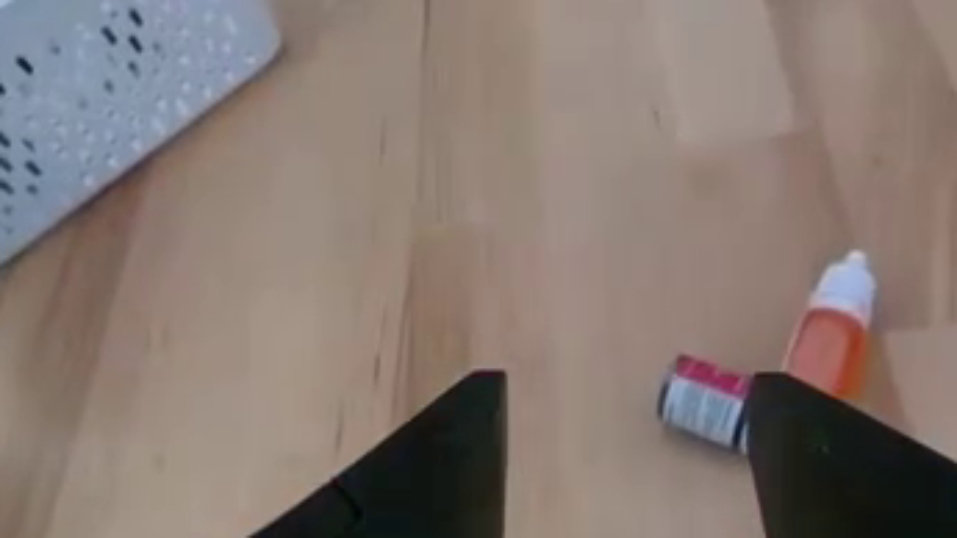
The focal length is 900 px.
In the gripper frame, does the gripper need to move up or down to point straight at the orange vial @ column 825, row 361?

down

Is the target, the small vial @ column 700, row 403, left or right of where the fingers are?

right

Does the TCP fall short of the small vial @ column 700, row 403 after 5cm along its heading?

yes

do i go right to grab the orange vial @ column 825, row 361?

yes

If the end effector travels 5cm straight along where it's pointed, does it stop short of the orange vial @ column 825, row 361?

yes

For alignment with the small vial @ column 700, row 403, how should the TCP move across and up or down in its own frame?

right by 2.8cm, down by 5.9cm

